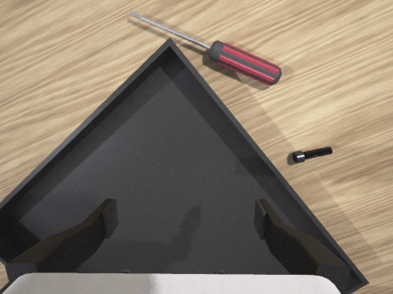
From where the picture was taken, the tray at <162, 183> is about 22 cm away.
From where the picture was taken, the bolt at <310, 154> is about 20 cm away.
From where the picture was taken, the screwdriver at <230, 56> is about 18 cm away.
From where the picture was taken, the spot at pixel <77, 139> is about 20 cm away.
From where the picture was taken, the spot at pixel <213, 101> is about 20 cm away.
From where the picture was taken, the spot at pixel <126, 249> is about 25 cm away.
